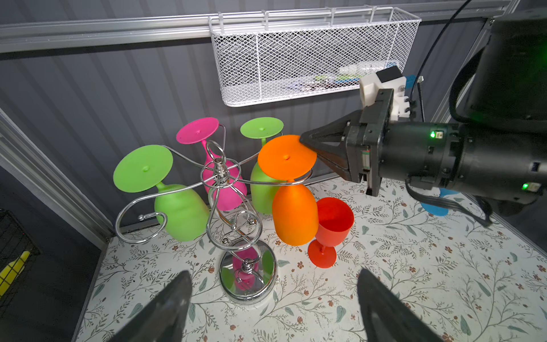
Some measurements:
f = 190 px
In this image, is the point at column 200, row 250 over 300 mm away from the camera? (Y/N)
Y
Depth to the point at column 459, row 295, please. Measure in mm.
Estimated at 437 mm.
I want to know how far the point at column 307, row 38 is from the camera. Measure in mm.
It's 335 mm away.
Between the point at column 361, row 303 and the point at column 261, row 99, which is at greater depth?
The point at column 261, row 99 lies farther out.
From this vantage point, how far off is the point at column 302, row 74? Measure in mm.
It's 366 mm away.
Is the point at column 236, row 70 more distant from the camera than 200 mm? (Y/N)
Y
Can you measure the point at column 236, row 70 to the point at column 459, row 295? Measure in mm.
Looks like 655 mm.
